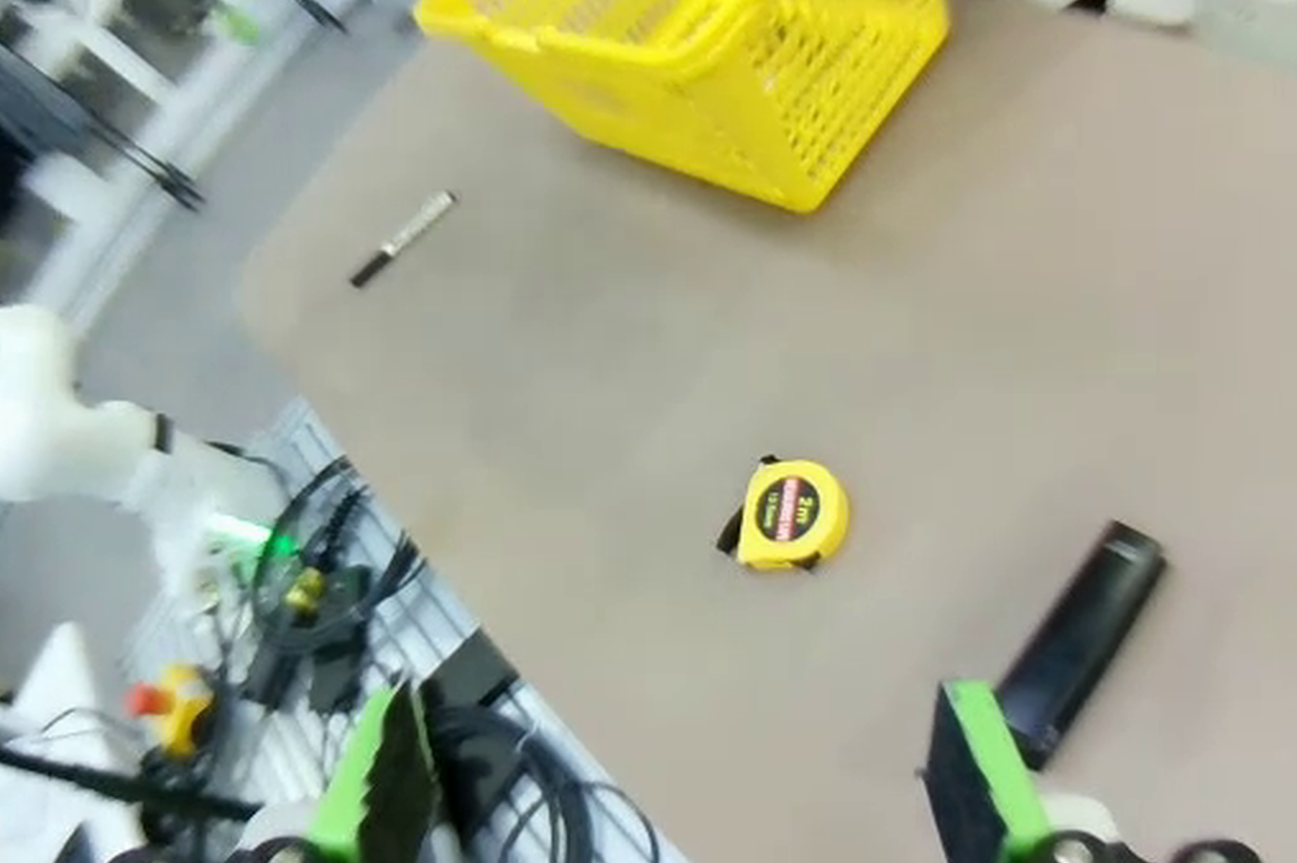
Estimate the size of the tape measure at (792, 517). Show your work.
True size: about 6.3 cm
Edge pixels: (766, 567), (820, 465)
Apparent size = sqrt((820 - 766)^2 + (567 - 465)^2) = 115 px
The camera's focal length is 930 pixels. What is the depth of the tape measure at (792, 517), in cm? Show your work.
Depth = focal length * true size / apparent size = 930 * 6.3 / 115 = 50.9 cm
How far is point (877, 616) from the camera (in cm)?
47.1
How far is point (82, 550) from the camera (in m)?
3.091
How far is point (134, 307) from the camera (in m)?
3.775
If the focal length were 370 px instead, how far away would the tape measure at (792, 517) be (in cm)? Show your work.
Depth = focal length * true size / apparent size = 370 * 6.3 / 115 = 20.3 cm
